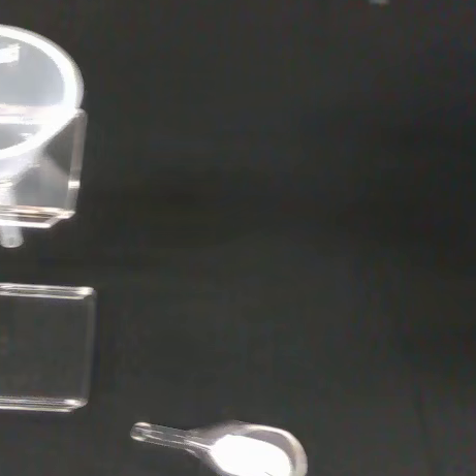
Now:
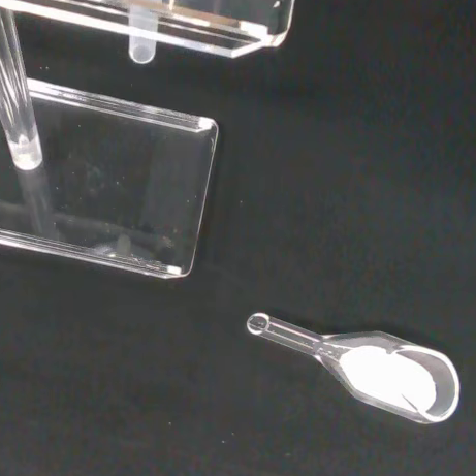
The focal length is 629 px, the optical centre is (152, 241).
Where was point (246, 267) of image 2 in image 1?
[129, 392]
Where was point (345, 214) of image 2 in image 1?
[199, 340]
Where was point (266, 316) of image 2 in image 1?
[145, 424]
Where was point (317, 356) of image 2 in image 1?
[190, 450]
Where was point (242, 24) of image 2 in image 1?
[48, 210]
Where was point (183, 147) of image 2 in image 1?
[71, 310]
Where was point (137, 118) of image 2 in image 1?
[33, 295]
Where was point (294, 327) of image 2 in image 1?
[168, 429]
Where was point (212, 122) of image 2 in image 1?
[91, 289]
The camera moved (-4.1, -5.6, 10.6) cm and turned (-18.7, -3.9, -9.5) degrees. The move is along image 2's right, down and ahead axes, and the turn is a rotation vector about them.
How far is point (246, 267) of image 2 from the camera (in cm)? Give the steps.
Same point in image 1: (129, 392)
Lens distortion: small
Corrected for the turn = (129, 392) rotated by (18.7, 3.9, 9.5) degrees = (165, 182)
Disparity in y = 182 - 267 = -85 px
Pixels from centre = 182 - 241 = -59 px
Depth = (focal length * move down - pixels from centre * move ahead) / disparity = (629 * (-5.6) - (-59) * 10.6) / (-85) = (-3522.4 - (-625.4)) / (-85) = -2897 / (-85) = 34.1 cm
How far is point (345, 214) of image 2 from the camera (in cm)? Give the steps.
Same point in image 1: (199, 340)
Lens distortion: small
Corrected for the turn = (199, 340) rotated by (18.7, 3.9, 9.5) degrees = (243, 144)
Disparity in x = 243 - 345 = -102 px
Pixels from centre = 243 - 152 = 91 px
Depth = (focal length * move right - pixels from centre * move ahead) / disparity = (629 * (-4.1) - 91 * 10.6) / (-102) = (-2578.9 - 964.6) / (-102) = -3543.5 / (-102) = 34.7 cm
